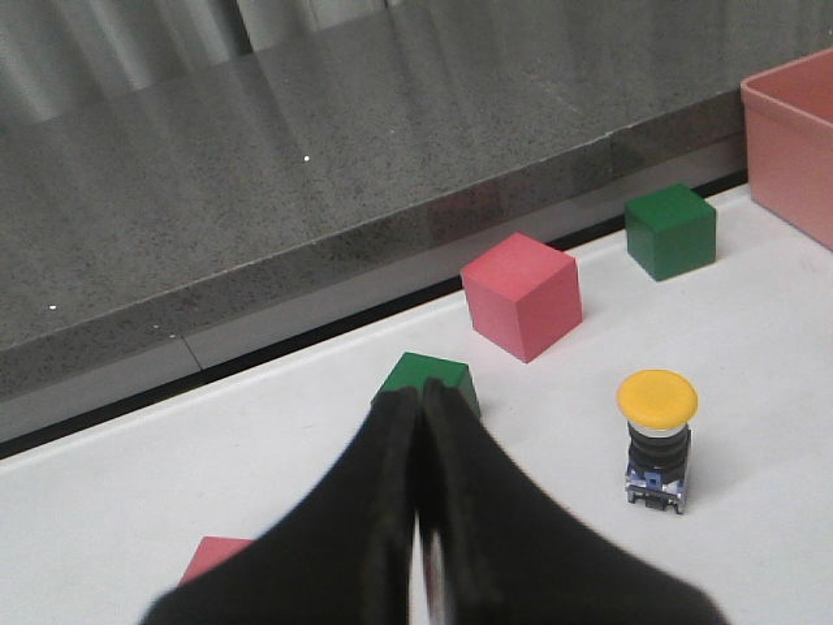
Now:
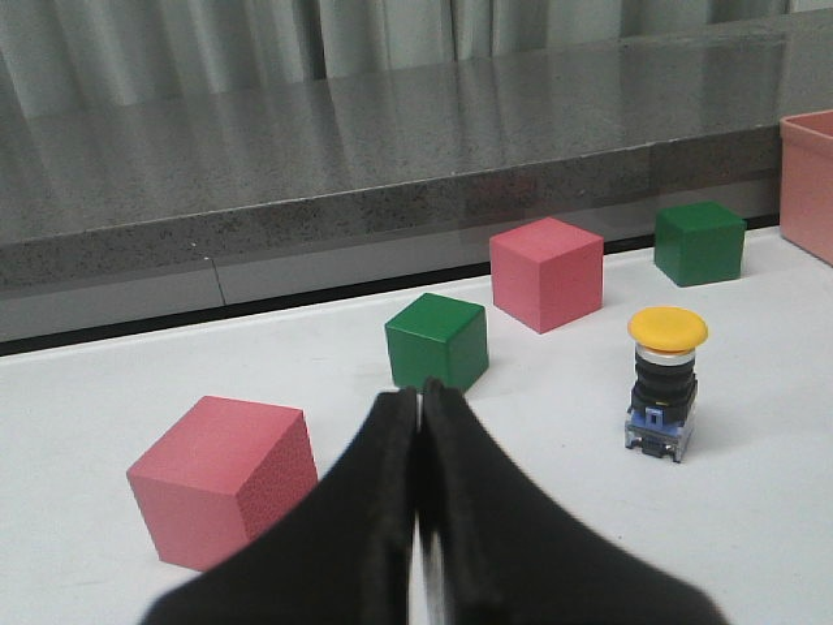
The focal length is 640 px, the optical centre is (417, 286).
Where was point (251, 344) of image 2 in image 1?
[238, 415]
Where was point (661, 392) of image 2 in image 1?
[658, 458]
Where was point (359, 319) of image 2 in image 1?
[342, 367]
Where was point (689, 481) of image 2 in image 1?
[693, 531]
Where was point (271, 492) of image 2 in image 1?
out of view
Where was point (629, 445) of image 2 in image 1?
[631, 500]
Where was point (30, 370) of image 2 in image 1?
[21, 480]
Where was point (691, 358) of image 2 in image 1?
[683, 428]
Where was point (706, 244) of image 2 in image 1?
[679, 238]
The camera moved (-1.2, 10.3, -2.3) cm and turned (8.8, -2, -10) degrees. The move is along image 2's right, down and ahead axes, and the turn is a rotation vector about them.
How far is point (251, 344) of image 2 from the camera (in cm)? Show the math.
Same point in image 1: (238, 415)
Lens distortion: small
Corrected for the turn = (238, 415) rotated by (-8.8, 2, 10) degrees = (226, 486)
Disparity in y = 486 − 344 = 142 px
Pixels from centre = 486 − 286 = 200 px
Depth = (focal length × move down − pixels from centre × move ahead) ÷ disparity = (640 × 10.3 − 200 × (-2.3)) ÷ 142 = (6592 − (-460)) ÷ 142 = 7052 ÷ 142 = 49.7 cm
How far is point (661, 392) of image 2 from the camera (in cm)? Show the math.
Same point in image 1: (658, 458)
Lens distortion: small
Corrected for the turn = (658, 458) rotated by (-8.8, 2, 10) degrees = (654, 617)
Disparity in y = 617 − 392 = 225 px
Pixels from centre = 617 − 286 = 331 px
Depth = (focal length × move down − pixels from centre × move ahead) ÷ disparity = (640 × 10.3 − 331 × (-2.3)) ÷ 225 = (6592 − (-761.3)) ÷ 225 = 7353.3 ÷ 225 = 32.7 cm
